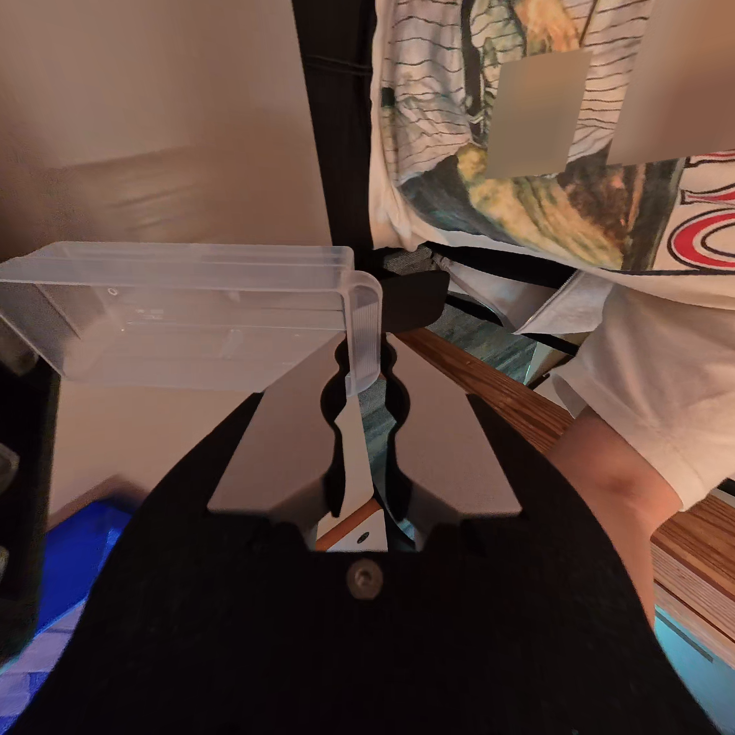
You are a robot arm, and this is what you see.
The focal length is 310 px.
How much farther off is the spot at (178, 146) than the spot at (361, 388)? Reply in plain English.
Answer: Approximately 6.7cm.
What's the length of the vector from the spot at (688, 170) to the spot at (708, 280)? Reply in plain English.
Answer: 8.9cm
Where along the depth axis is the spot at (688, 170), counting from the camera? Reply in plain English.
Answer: Around 21.3cm.
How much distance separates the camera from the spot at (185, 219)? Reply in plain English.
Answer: About 23.3cm.
